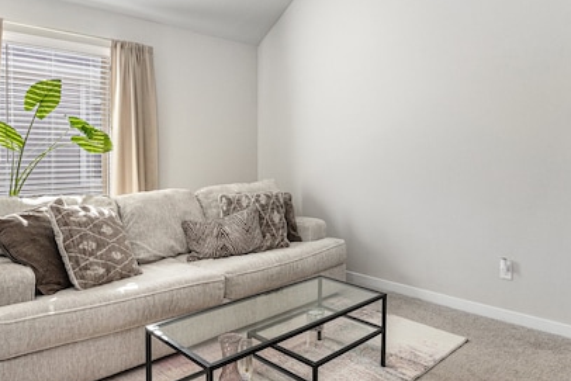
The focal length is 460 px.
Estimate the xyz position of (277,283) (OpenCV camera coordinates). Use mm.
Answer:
(-44, 640, 3268)

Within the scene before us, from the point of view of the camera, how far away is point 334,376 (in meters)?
2.43

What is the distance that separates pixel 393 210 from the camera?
12.3ft

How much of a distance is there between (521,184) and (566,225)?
0.37 meters

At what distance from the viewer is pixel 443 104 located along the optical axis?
3326 millimetres

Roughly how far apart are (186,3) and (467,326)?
3.45m

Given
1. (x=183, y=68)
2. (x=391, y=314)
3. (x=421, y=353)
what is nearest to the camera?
(x=421, y=353)

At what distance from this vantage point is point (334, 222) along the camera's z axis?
425cm

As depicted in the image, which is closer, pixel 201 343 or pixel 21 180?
pixel 201 343

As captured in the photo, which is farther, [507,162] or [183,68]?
[183,68]

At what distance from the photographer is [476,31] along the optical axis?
3.10 metres

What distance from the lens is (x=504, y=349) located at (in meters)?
2.71

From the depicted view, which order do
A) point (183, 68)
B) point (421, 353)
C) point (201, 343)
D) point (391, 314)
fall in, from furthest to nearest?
point (183, 68) > point (391, 314) > point (421, 353) > point (201, 343)

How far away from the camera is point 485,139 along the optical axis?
3116 millimetres

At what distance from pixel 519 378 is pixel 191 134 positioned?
11.0 feet

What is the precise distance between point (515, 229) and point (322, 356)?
163 centimetres

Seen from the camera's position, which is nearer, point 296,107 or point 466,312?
point 466,312

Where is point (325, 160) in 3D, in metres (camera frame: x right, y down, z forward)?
(0.38, -0.28, 4.26)

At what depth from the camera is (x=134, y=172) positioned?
4.00 m

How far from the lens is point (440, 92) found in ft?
10.9

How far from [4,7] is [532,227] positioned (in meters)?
3.99

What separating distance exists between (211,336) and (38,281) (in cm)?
104

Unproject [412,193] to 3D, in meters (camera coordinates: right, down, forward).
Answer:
(1.02, 0.02, 3.60)
